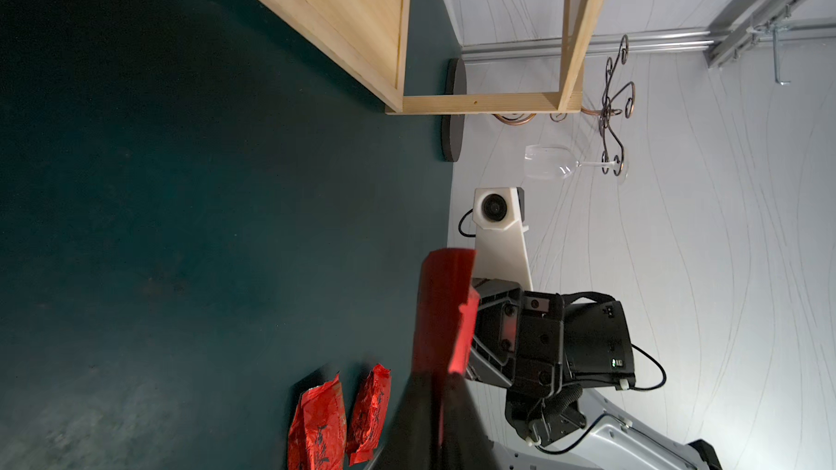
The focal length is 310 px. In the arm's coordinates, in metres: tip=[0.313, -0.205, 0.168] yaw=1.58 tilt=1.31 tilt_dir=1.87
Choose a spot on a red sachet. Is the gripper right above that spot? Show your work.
Red sachet: pixel (371, 425)
Where the gripper would land: (94, 319)
Gap right in the image ~ -0.025 m, after correcting for the viewing angle (in raw pixels, the point is right of the landing spot)
Gap up in the image ~ 0.008 m, after correcting for the viewing angle (in raw pixels, the point is below the landing spot)
Image right, in the arm's axes = (cos(yaw), sin(yaw)) = (cos(1.58), sin(1.58)) = (-0.009, 1.000)
Image up, in the arm's axes = (-sin(yaw), cos(yaw)) = (-1.000, -0.009)
Move = gap right * image right + gap up * image up = -0.025 * (-0.009, 1.000) + 0.008 * (-1.000, -0.009) = (-0.008, -0.025) m
Goal = tip + move = (0.313, -0.205) + (-0.008, -0.025) = (0.305, -0.230) m
Distance to move = sqrt((-0.008)**2 + (-0.025)**2) = 0.026 m
Lined up (within 0.02 m)? 0.026 >= 0.02, so no
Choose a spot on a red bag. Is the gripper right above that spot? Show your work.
Red bag: pixel (315, 450)
Where the gripper would land: (94, 319)
Gap right in the image ~ 0.105 m
Gap up in the image ~ -0.163 m
Image right, in the arm's axes = (cos(yaw), sin(yaw)) = (cos(1.58), sin(1.58)) = (-0.009, 1.000)
Image up, in the arm's axes = (-sin(yaw), cos(yaw)) = (-1.000, -0.009)
Move = gap right * image right + gap up * image up = 0.105 * (-0.009, 1.000) + (-0.163) * (-1.000, -0.009) = (0.162, 0.106) m
Goal = tip + move = (0.313, -0.205) + (0.162, 0.106) = (0.475, -0.099) m
Distance to move = sqrt(0.162**2 + 0.106**2) = 0.194 m
Lined up (within 0.02 m)? 0.194 >= 0.02, so no
